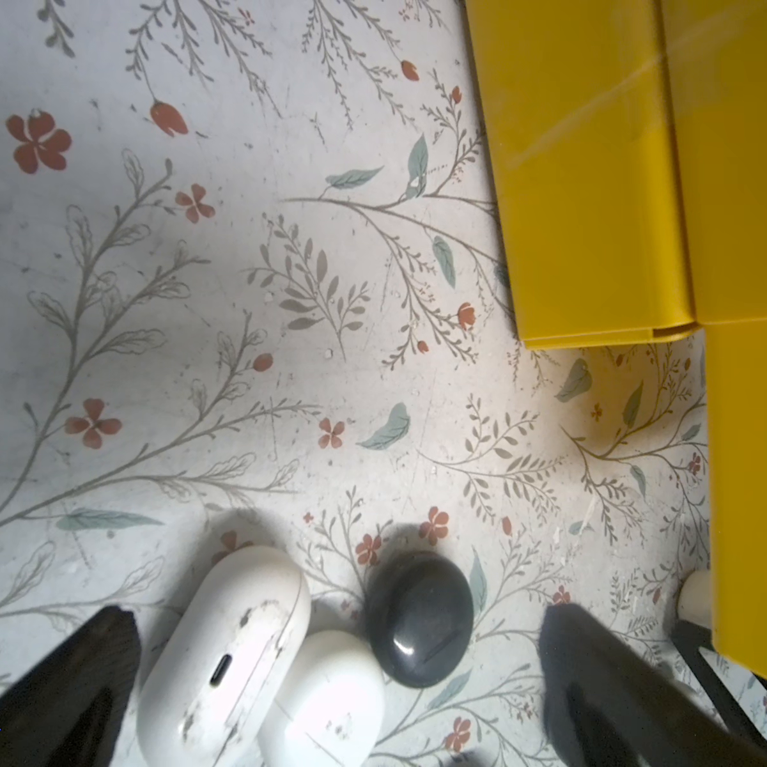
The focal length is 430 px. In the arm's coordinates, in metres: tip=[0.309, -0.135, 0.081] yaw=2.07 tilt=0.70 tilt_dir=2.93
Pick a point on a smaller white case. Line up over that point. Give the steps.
Smaller white case: at (326, 698)
Where the gripper would land: (256, 554)
Offset right in the image ≈ 0.024 m
Offset up in the image ≈ -0.050 m
Image right, in the arm's axes = (cos(yaw), sin(yaw)) = (cos(2.07), sin(2.07)) = (-0.479, 0.878)
Image up, in the arm's axes = (-sin(yaw), cos(yaw)) = (-0.878, -0.479)
Move = offset right × image right + offset up × image up = 0.024 × (-0.479, 0.878) + (-0.050) × (-0.878, -0.479) = (0.032, 0.045) m
Target = tip + move = (0.309, -0.135) + (0.032, 0.045) = (0.341, -0.090) m
Length of the move = √(0.032² + 0.045²) = 0.055 m
Lined up before the move (within 0.02 m)? 0.055 ≥ 0.02, so no
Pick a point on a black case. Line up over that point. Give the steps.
Black case: at (418, 617)
Where the gripper would land: (256, 554)
Offset right in the image ≈ 0.064 m
Offset up in the image ≈ -0.033 m
Image right, in the arm's axes = (cos(yaw), sin(yaw)) = (cos(2.07), sin(2.07)) = (-0.479, 0.878)
Image up, in the arm's axes = (-sin(yaw), cos(yaw)) = (-0.878, -0.479)
Move = offset right × image right + offset up × image up = 0.064 × (-0.479, 0.878) + (-0.033) × (-0.878, -0.479) = (-0.002, 0.072) m
Target = tip + move = (0.309, -0.135) + (-0.002, 0.072) = (0.307, -0.063) m
Length of the move = √((-0.002)² + 0.072²) = 0.072 m
Lined up before the move (within 0.02 m)? 0.072 ≥ 0.02, so no
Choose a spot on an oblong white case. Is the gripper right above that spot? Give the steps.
Oblong white case: at (225, 650)
Where the gripper would land: (256, 554)
Offset right in the image ≈ -0.012 m
Offset up in the image ≈ -0.023 m
Image right, in the arm's axes = (cos(yaw), sin(yaw)) = (cos(2.07), sin(2.07)) = (-0.479, 0.878)
Image up, in the arm's axes = (-sin(yaw), cos(yaw)) = (-0.878, -0.479)
Move = offset right × image right + offset up × image up = -0.012 × (-0.479, 0.878) + (-0.023) × (-0.878, -0.479) = (0.026, 0.000) m
Target = tip + move = (0.309, -0.135) + (0.026, 0.000) = (0.335, -0.135) m
Length of the move = √(0.026² + 0.000²) = 0.026 m
Lined up (within 0.02 m)? 0.026 ≥ 0.02, so no
